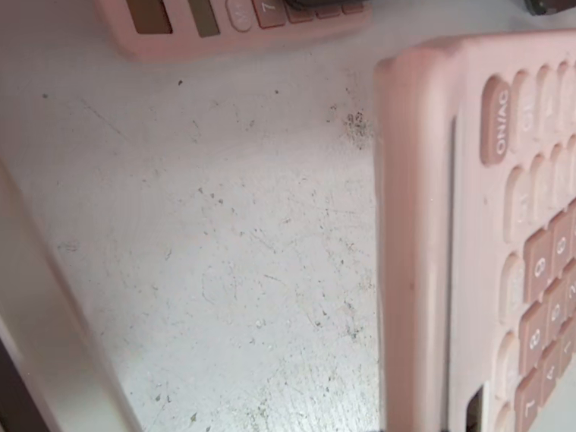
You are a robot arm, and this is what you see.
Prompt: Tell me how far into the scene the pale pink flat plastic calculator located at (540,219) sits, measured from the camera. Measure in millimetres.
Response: Approx. 123 mm.

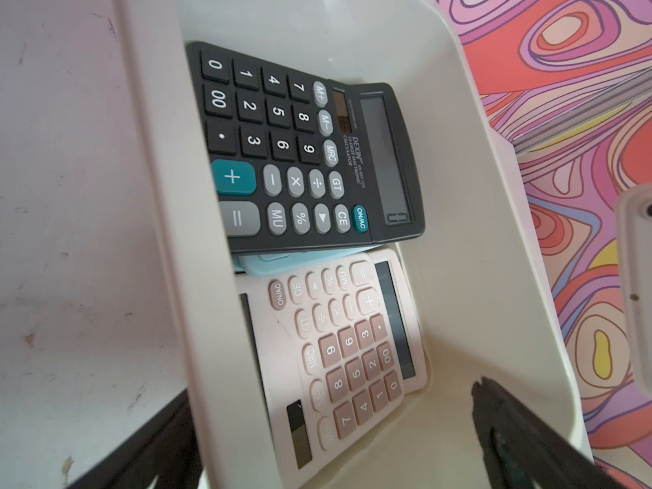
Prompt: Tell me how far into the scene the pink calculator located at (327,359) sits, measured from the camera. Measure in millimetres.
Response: Approx. 200 mm.

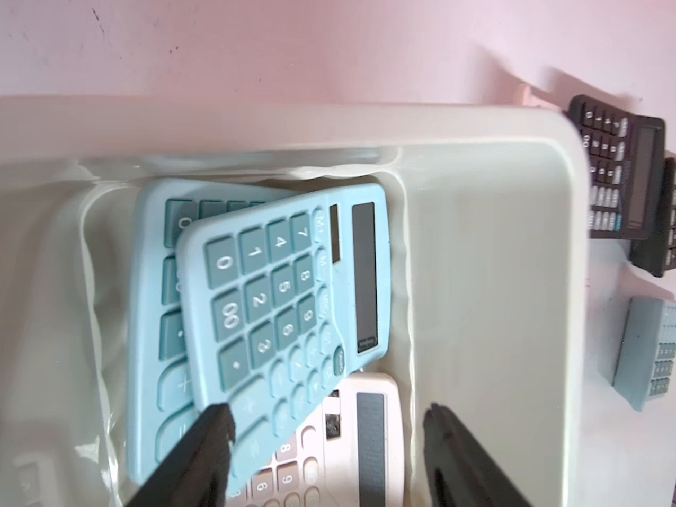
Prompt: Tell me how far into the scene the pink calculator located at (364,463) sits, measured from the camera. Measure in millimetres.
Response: Approx. 264 mm.

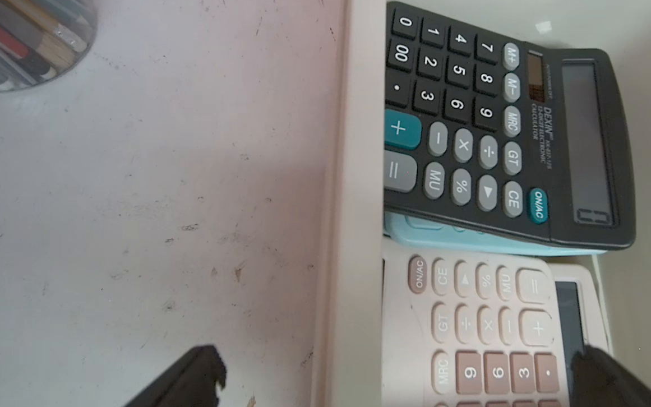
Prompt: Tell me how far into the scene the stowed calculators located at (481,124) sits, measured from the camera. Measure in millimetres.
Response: Approx. 188 mm.

